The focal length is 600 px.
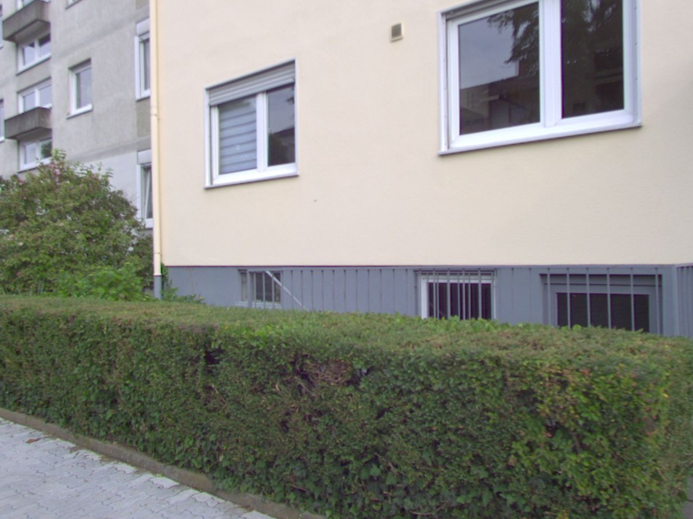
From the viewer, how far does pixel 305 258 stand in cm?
701

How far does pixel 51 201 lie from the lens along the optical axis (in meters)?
8.76

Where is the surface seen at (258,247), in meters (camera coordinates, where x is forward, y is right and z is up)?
(7.52, -1.11, 0.15)

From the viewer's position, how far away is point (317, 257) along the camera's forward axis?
6879mm

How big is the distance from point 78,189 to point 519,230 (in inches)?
262

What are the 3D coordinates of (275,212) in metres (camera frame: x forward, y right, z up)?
(7.30, -0.86, 0.56)

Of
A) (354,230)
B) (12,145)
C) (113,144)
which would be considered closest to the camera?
(354,230)

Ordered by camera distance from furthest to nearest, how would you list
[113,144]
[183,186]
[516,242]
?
[113,144]
[183,186]
[516,242]

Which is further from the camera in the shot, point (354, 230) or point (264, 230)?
point (264, 230)

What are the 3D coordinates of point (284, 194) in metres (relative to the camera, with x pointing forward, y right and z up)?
(7.20, -0.74, 0.77)

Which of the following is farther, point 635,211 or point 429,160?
point 429,160

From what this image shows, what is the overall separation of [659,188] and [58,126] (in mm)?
14668

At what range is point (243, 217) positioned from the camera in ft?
25.2

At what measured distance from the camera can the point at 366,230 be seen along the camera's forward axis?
6.43 m

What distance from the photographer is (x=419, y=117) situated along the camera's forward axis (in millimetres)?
5999

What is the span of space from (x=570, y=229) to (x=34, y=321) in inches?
178

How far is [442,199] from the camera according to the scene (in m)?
5.85

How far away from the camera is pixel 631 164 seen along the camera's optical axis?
15.7 feet

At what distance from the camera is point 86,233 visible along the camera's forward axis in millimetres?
8966

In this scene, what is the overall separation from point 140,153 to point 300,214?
7.12 metres

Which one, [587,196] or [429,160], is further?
[429,160]

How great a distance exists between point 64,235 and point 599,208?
7.47 m

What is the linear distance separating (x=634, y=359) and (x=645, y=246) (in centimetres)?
383
